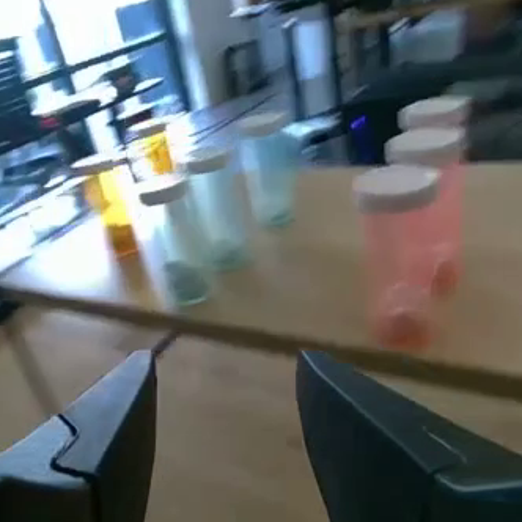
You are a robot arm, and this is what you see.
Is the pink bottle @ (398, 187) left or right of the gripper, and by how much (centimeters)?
5.8 cm to the right
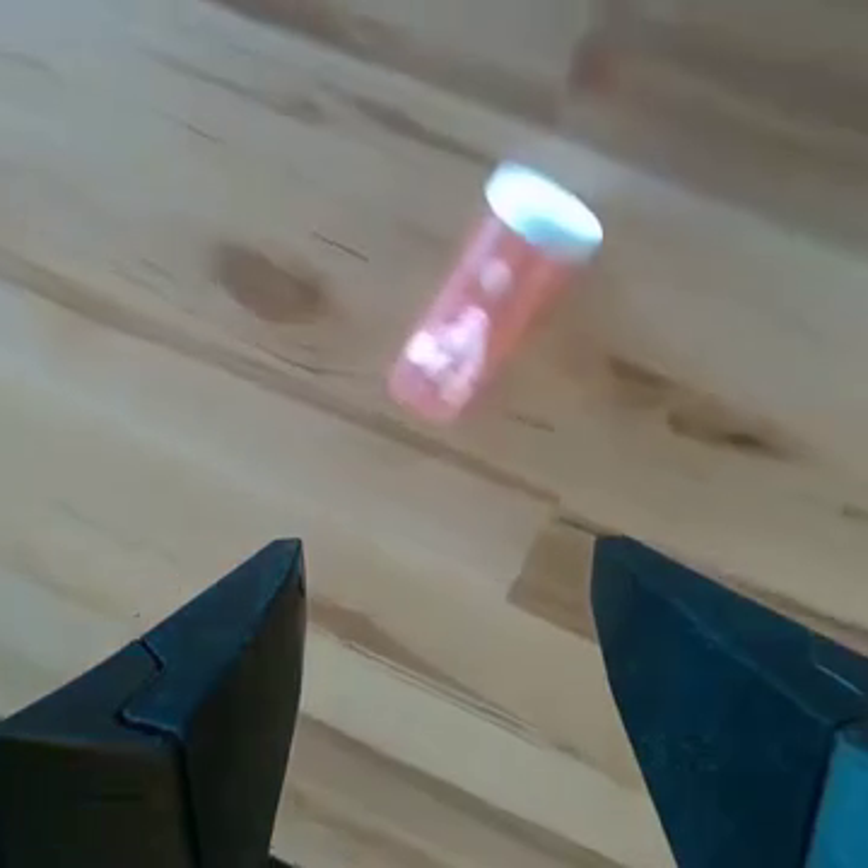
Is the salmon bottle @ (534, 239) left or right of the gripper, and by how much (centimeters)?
2.6 cm to the right
